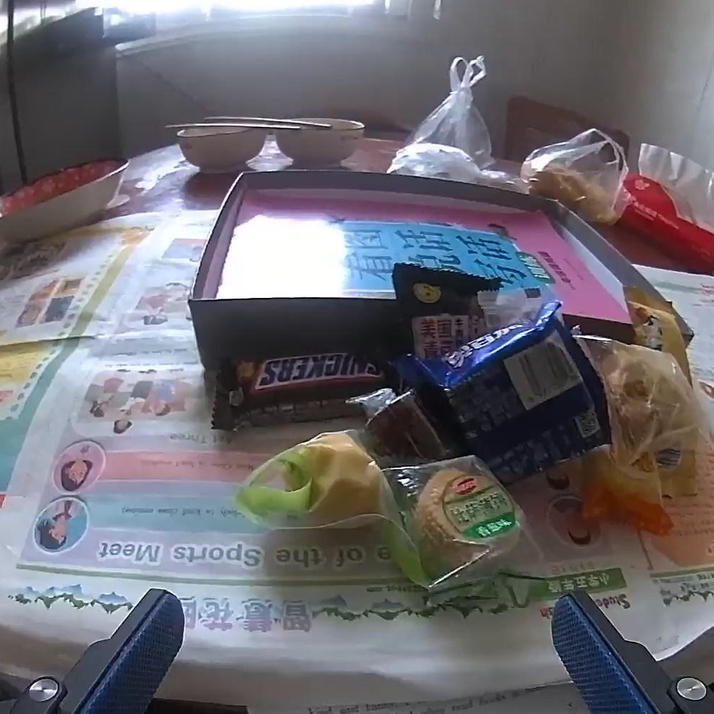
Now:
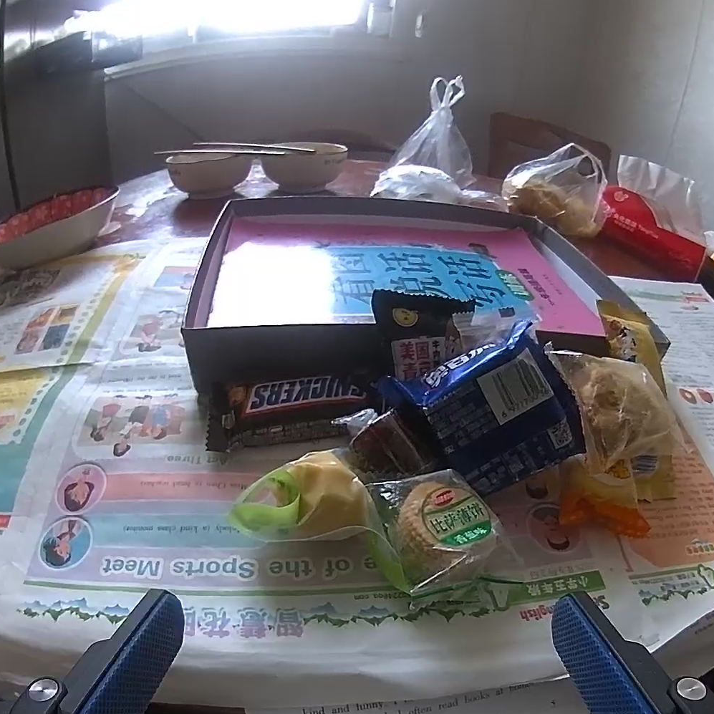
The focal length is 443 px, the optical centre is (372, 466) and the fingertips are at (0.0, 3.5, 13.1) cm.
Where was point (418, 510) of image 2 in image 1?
[438, 499]
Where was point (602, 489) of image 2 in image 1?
[627, 482]
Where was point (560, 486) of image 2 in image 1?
[582, 478]
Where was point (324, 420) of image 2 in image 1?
[338, 399]
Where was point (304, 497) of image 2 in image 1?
[316, 481]
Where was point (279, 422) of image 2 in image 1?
[290, 400]
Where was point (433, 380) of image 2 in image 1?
[456, 360]
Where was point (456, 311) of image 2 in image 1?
[481, 288]
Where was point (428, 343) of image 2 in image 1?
[451, 321]
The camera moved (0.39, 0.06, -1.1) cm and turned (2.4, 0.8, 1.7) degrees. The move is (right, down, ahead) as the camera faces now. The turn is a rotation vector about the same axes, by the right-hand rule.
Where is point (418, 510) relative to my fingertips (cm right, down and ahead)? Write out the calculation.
In image 1: (438, 499)
Lens distortion: small
With the camera's turn undone = (438, 499) rotated by (-2.4, -0.8, -1.7) degrees = (433, 516)
Parallax in x = 433 - 418 = 15 px
Pixels from centre = 433 - 372 = 61 px
Depth = (focal length × move right - pixels from centre × move ahead) / parallax = (443 × 0.39 - 61 × (-1.1)) / 15 = (172.77 - (-67.1)) / 15 = 239.87 / 15 = 16.0 cm
Right of the camera = (x - centre x) × depth / focal length = (418 - 372) × 16.0 / 443 = 1.7 cm
Down from the camera = (y - centre y) × depth / focal length = (510 - 466) × 16.0 / 443 = 1.6 cm
Offset = (right, down, depth) - fingertips = (1.7, 1.6, 16.0) - (0.0, 3.5, 13.1) = (1.7, -1.9, 2.9) cm
Would the fingertips close on that exact spot? no
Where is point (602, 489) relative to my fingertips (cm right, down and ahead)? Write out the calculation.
In image 1: (627, 482)
Lens distortion: too large to triangulate
Estimated depth ≈ 17.8 cm
Right of the camera ≈ 10.3 cm
Down from the camera ≈ 1.0 cm
Offset = (right, down, depth) - fingertips = (10.3, 1.0, 17.8) - (0.0, 3.5, 13.1) = (10.3, -2.5, 4.7) cm
Would the fingertips close on that exact spot? no
